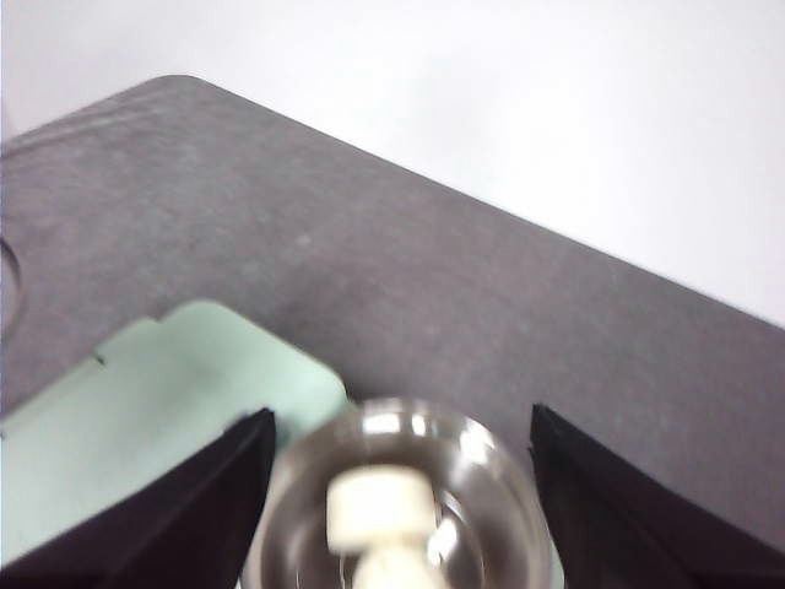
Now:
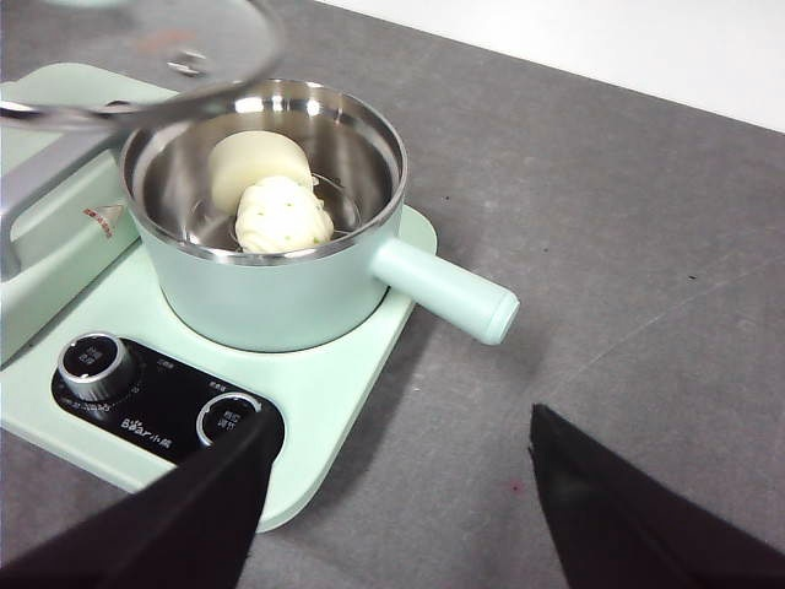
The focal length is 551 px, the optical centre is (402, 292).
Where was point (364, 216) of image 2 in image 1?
[488, 581]
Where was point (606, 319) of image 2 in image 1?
out of view
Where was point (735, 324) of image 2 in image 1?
out of view
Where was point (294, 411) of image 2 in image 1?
out of view
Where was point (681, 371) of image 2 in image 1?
out of view
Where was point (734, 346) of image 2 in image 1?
out of view
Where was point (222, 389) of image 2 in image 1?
out of view
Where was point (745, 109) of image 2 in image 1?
out of view
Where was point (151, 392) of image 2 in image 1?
out of view
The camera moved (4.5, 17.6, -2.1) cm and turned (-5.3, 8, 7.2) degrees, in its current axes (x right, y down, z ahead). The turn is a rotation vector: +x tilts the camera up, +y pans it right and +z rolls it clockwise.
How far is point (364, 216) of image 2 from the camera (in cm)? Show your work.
Match in image 1: (488, 581)
Lens distortion: small
With the camera's turn undone = (488, 581) rotated by (5.3, -8, -7.2) degrees = (439, 508)
Shift in y = 508 - 216 = 292 px
Pixels from centre = 508 - 292 = 216 px
Depth = (focal length · move down - pixels from centre · move ahead) / shift = (551 · 17.6 - 216 · (-2.1)) / 292 = (9697.6 - (-453.6)) / 292 = 10151.2 / 292 = 34.8 cm
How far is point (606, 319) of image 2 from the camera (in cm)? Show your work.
Match in image 1: out of view, so can't triangulate
Depth by eye ≈ 44.6 cm
